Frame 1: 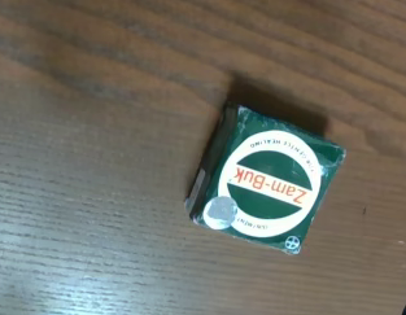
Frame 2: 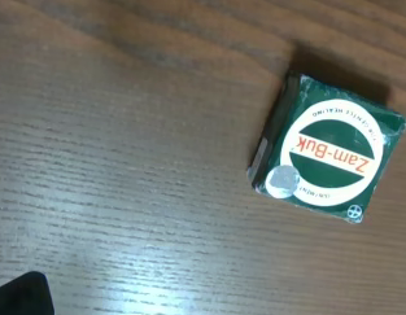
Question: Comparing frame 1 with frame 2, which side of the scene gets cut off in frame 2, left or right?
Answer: Right

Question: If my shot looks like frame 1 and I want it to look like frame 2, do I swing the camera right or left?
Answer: Left

